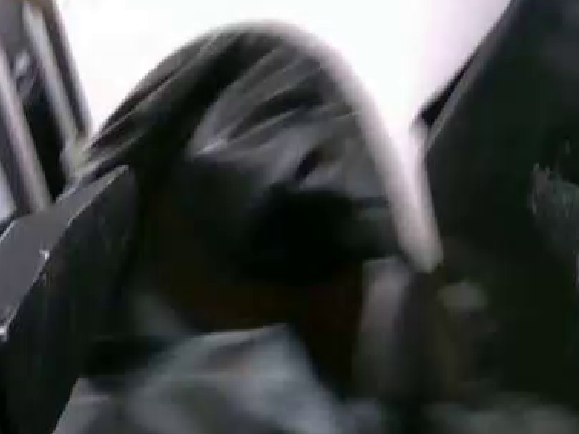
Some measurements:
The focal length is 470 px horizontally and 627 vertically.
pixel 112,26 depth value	712 mm
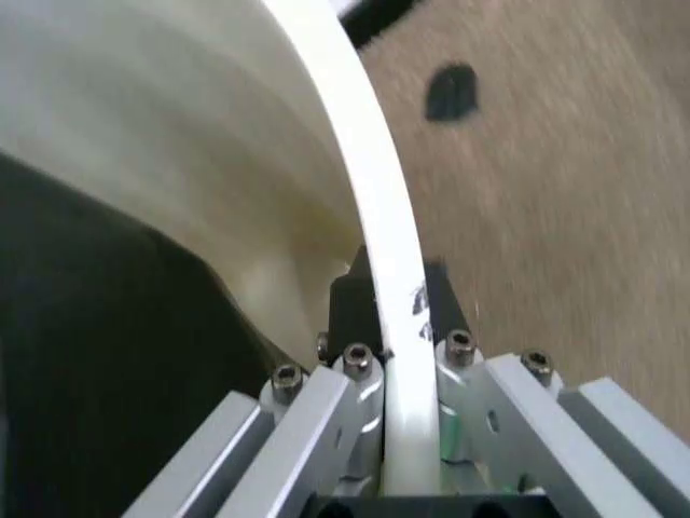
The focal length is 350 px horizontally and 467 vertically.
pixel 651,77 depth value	328 mm
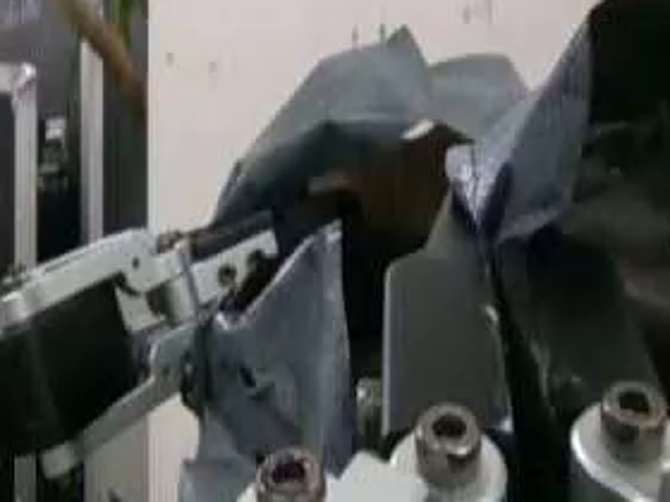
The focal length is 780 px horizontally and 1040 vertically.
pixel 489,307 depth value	118 mm
